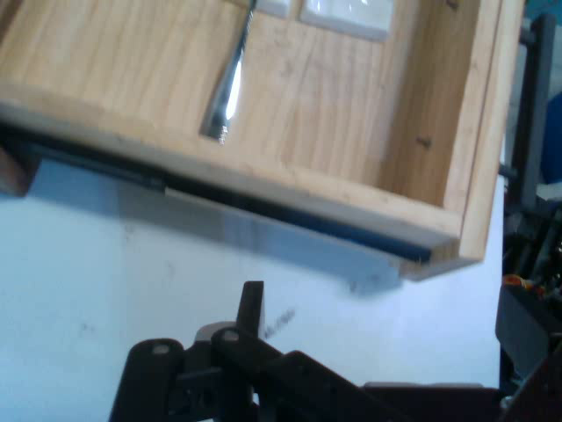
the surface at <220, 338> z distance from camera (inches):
5.1
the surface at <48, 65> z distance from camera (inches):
16.1
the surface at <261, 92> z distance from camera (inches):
17.0
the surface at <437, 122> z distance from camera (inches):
15.2
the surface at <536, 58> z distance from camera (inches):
17.0
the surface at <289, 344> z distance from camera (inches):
15.7
